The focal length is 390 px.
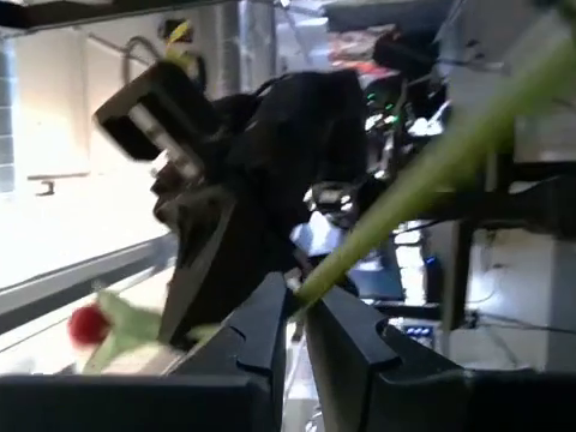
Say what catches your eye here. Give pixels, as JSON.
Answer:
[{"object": "green tulip stem", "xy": [420, 180]}]

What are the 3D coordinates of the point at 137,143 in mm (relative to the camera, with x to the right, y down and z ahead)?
(-84, -41, 213)

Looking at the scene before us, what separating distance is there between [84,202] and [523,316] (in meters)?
3.268

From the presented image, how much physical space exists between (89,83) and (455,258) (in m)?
2.667

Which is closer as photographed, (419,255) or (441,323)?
(441,323)

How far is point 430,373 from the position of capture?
0.054 meters

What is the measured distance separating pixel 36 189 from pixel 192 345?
8.249 feet

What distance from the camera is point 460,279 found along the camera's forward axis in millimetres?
1145

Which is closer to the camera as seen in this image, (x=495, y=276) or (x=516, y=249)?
(x=516, y=249)

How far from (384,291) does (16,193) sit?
156.7 cm

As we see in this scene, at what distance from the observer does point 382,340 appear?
0.212 ft

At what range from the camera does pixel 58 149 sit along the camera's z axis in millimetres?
2396

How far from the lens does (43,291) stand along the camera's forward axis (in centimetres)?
138.9

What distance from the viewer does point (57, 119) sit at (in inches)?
94.51

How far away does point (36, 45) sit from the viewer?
2.275 m

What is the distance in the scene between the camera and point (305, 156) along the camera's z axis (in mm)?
244

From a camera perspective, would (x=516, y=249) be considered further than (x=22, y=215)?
Yes

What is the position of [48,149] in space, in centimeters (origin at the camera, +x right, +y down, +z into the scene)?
(-149.1, -41.5, 232.6)
